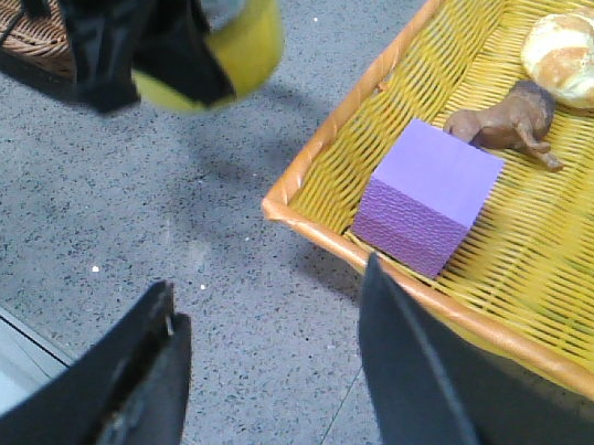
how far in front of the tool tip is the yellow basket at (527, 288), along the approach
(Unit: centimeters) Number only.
19.4

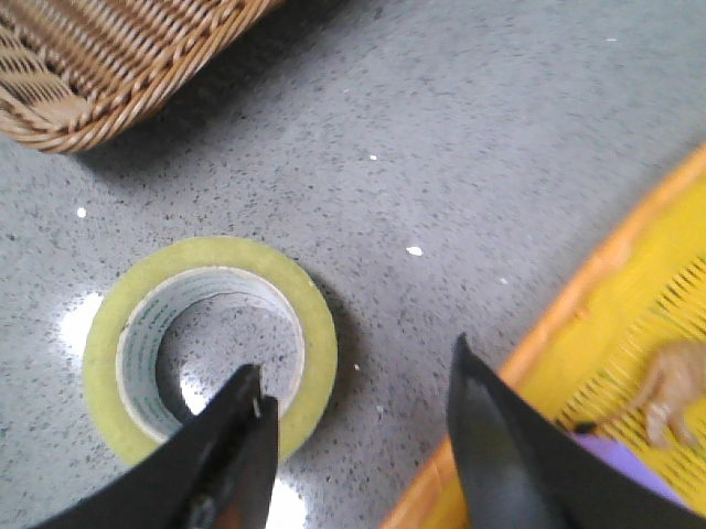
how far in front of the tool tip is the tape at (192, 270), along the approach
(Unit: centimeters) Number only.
13.4

